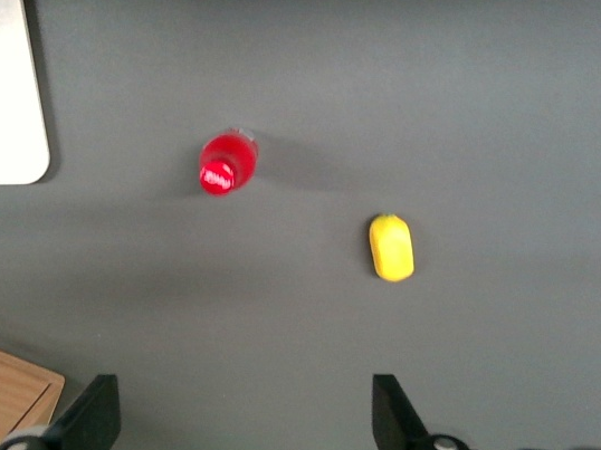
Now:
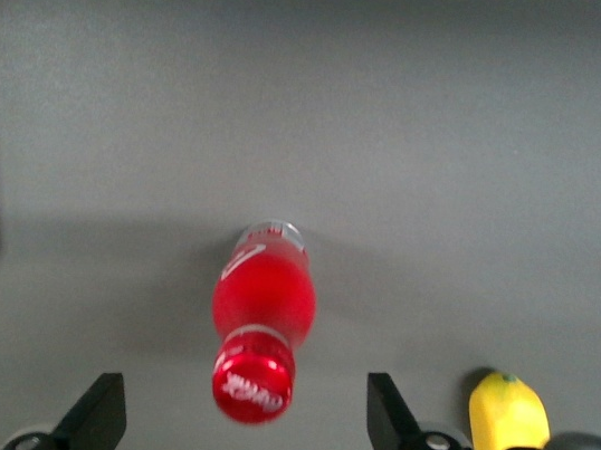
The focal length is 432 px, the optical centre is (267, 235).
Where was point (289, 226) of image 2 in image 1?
[245, 129]
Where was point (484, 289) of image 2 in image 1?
[373, 162]
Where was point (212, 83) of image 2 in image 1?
[188, 38]
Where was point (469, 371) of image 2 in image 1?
[369, 217]
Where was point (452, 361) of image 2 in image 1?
[358, 211]
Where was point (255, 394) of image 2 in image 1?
[218, 181]
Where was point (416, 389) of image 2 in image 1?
[336, 231]
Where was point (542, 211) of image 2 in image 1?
[405, 108]
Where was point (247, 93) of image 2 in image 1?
[211, 44]
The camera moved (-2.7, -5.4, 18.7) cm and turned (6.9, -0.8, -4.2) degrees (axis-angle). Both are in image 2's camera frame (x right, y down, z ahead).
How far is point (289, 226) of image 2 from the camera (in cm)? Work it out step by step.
In image 1: (245, 129)
Lens distortion: small
With the camera's turn undone = (245, 129) rotated by (-6.9, 0.8, 4.2) degrees = (257, 182)
Shift in y = 182 - 226 = -44 px
Pixels from centre = 182 - 235 = -53 px
Depth = (focal length * move down - pixels from centre * move ahead) / shift = (432 * (-5.4) - (-53) * 18.7) / (-44) = (-2332.8 - (-991.1)) / (-44) = -1341.7 / (-44) = 30.5 cm
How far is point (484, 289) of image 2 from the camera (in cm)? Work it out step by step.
In image 1: (373, 162)
Lens distortion: small
With the camera's turn undone = (373, 162) rotated by (-6.9, 0.8, 4.2) degrees = (381, 223)
Shift in x = 381 - 484 = -103 px
Pixels from centre = 381 - 267 = 114 px
Depth = (focal length * move right - pixels from centre * move ahead) / shift = (432 * (-2.7) - 114 * 18.7) / (-103) = (-1166.4 - 2131.8) / (-103) = -3298.2 / (-103) = 32.0 cm
